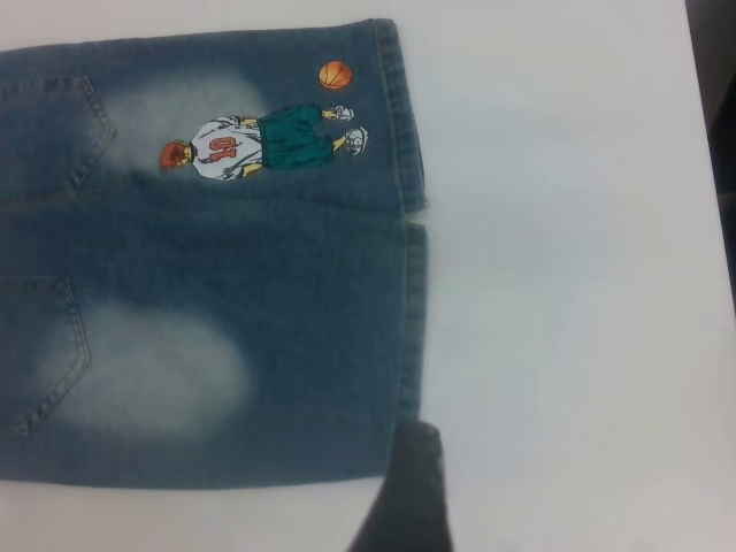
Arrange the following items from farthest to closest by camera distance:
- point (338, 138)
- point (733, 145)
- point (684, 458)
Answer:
1. point (733, 145)
2. point (338, 138)
3. point (684, 458)

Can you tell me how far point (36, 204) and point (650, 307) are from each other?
1.579 feet

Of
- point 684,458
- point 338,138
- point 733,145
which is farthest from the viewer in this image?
point 733,145

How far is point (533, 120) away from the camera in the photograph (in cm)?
56.2

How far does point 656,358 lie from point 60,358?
1.394ft

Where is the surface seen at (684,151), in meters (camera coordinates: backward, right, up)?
(-0.539, 0.247, 0.100)

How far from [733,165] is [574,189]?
0.332 m

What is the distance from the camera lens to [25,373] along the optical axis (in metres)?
0.519

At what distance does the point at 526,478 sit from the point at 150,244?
327 mm

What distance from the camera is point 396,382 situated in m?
0.488

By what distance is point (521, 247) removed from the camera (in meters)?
0.521

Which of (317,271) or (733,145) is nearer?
(317,271)

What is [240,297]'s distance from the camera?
0.523 metres

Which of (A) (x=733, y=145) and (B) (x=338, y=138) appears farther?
(A) (x=733, y=145)

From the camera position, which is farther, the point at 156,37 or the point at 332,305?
the point at 156,37

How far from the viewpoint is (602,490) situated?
45.4 cm

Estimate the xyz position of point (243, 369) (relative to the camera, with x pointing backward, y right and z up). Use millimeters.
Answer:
(-503, -85, -63)

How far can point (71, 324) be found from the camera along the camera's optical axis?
0.529 m

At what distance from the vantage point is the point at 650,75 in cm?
56.8

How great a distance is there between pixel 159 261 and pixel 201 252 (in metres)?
0.034

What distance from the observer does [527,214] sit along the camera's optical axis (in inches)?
20.90

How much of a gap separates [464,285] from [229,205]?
0.640ft

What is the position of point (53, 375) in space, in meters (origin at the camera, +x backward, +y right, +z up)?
(-0.516, -0.225, -0.068)
